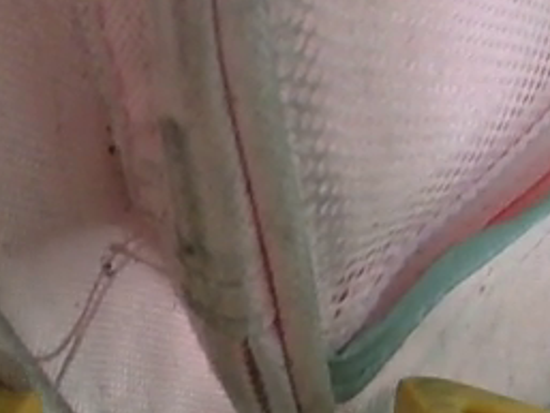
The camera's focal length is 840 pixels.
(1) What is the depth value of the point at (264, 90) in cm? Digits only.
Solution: 7.9
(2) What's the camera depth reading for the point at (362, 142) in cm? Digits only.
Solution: 9.7
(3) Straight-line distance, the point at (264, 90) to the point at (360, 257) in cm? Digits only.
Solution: 3.2
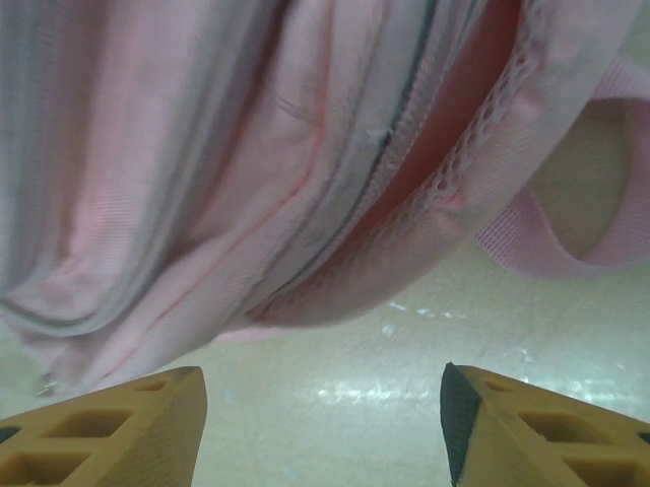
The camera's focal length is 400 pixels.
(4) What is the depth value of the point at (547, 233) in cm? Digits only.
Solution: 12.0
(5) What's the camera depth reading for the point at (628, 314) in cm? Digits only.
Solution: 11.5
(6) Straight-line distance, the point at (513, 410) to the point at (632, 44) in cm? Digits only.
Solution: 10.3
